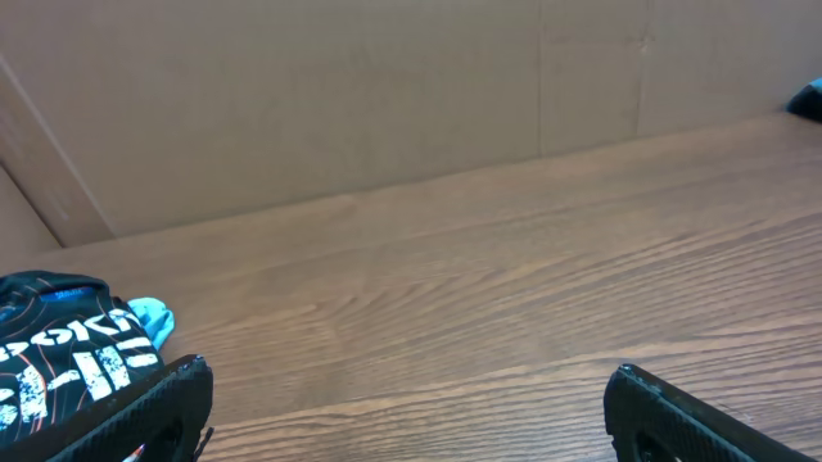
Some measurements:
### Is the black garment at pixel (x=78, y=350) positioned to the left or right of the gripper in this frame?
left

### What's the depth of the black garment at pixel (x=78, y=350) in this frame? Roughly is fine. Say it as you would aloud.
thirty-one centimetres

